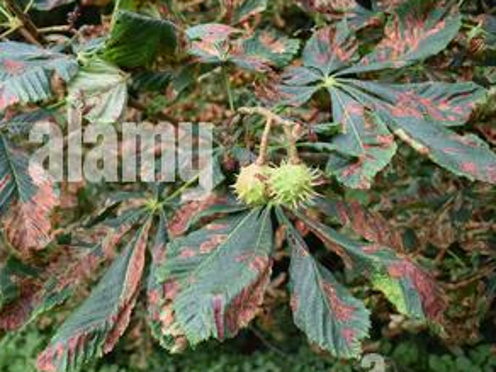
Is the separation between the surface at (332, 337) and the camera under 20 inches? (yes/no)
Answer:
no
between the surface at (335, 310) and the surface at (442, 21) which is further from camera
Answer:
The surface at (442, 21) lies farther out.
Estimate the camera's range to the green spiky conker husk at (293, 184).
Answer:
Around 36.7 inches.
From this vantage point, how far off is the surface at (350, 150)?
Answer:
The surface at (350, 150) sits about 37.5 inches away.
What is the true 3D distance from the green spiky conker husk at (293, 184) to the surface at (442, 21)?
Answer:
roughly 10.7 inches
